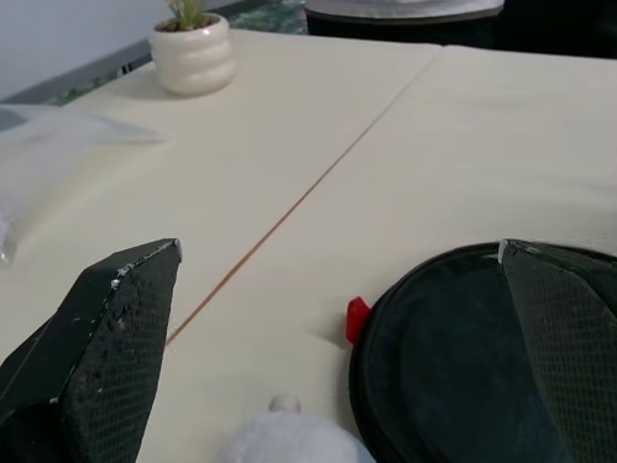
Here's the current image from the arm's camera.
The surface at [345, 27] vs the surface at [254, 225]: how much deeper into the scene is the first? 0.530 m
Depth of the surface at [270, 379] from the viewer? 0.255 m
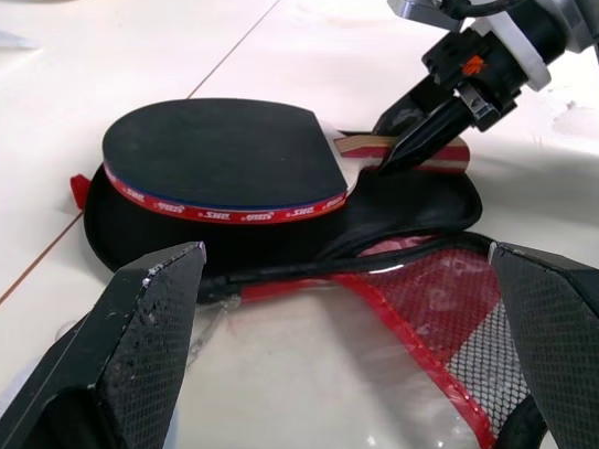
The surface at [253, 311] vs the surface at [548, 297]: how much deeper into the scene is the first? 0.172 m
Depth of the surface at [201, 68] from the viewer? 0.424 m
